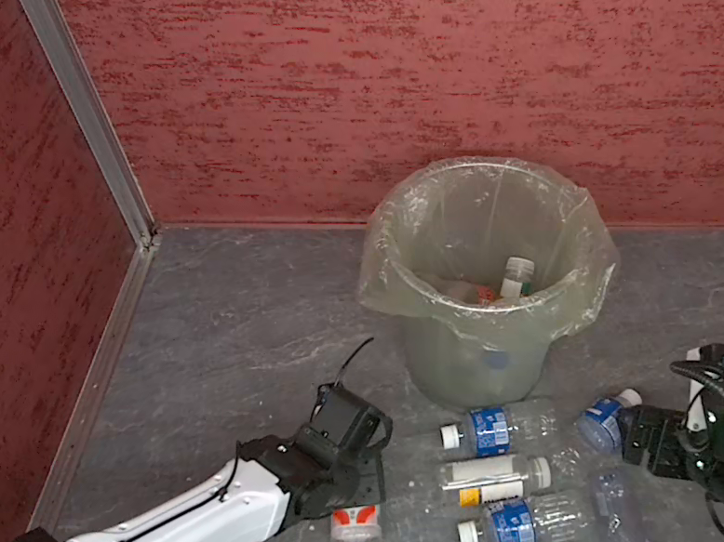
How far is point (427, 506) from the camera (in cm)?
91.7
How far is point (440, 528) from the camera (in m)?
0.896
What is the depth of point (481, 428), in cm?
91.6
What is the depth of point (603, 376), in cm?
105.0
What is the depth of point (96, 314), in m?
1.130
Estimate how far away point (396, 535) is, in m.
0.887
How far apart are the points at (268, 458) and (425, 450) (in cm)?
37.5
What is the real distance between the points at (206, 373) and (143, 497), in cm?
20.5
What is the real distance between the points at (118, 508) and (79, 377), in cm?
26.9
